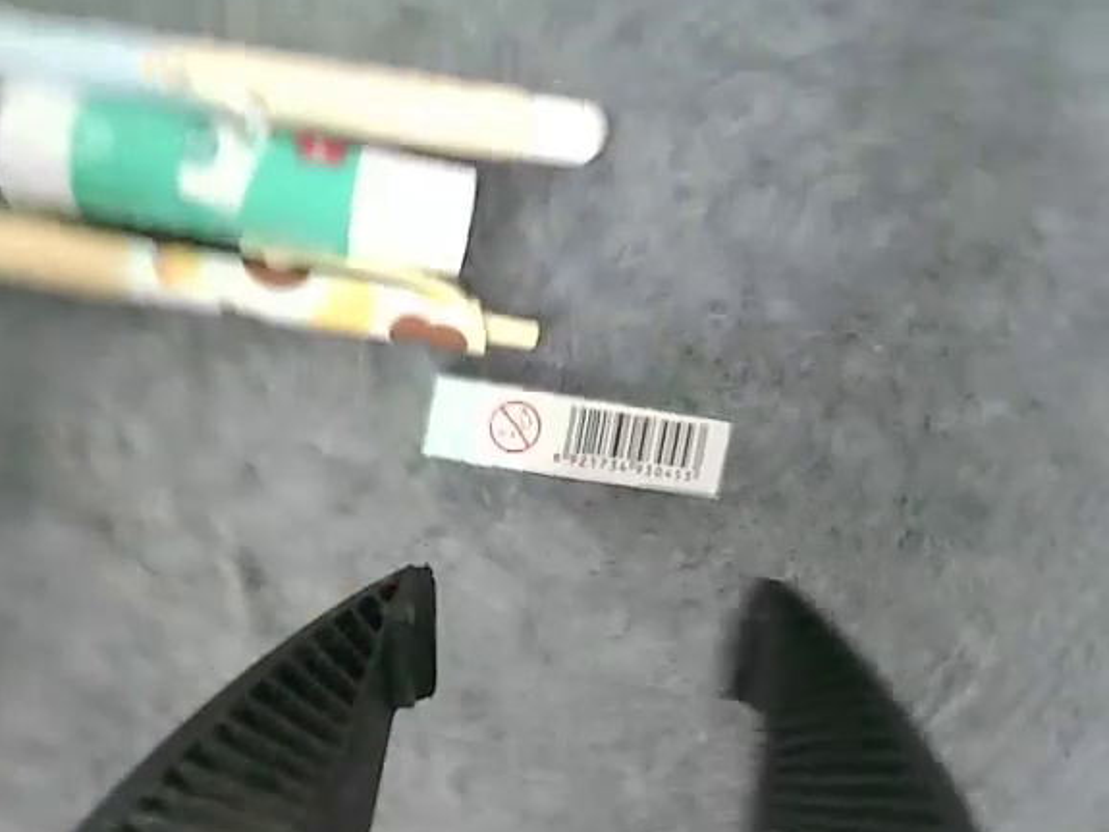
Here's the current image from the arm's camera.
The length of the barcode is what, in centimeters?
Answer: around 2.8cm
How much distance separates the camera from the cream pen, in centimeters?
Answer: around 16.9cm
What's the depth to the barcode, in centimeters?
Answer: around 17.3cm
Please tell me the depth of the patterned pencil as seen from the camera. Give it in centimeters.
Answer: around 16.5cm
